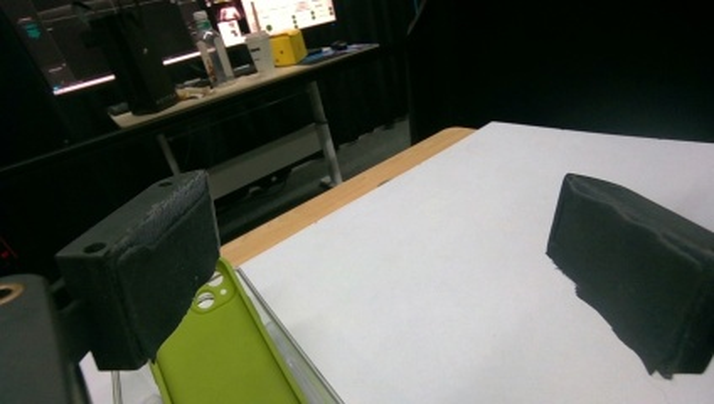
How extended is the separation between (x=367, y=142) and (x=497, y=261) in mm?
2306

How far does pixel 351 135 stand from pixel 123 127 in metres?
1.70

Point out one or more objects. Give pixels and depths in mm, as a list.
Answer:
- case [221, 357]: 253 mm
- yellow box [288, 46]: 1411 mm

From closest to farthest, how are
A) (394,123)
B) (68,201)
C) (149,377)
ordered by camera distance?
(149,377) < (68,201) < (394,123)

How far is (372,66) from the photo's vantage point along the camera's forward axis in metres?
2.55

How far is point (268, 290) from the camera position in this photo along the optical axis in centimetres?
38.2

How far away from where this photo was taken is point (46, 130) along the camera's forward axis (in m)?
1.19

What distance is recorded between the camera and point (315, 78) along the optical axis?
127.7 centimetres

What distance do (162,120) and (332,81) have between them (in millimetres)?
1550

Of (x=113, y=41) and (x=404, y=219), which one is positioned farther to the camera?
(x=113, y=41)

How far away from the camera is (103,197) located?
4.721 feet

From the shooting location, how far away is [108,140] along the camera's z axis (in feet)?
3.01

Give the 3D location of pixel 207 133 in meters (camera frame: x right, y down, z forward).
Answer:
(-0.707, -0.326, 1.732)

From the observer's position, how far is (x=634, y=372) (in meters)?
0.23

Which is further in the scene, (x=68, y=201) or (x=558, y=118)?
(x=68, y=201)

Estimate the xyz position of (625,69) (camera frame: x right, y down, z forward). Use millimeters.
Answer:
(617, -305, 832)

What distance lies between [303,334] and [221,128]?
1693mm

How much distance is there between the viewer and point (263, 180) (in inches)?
85.51
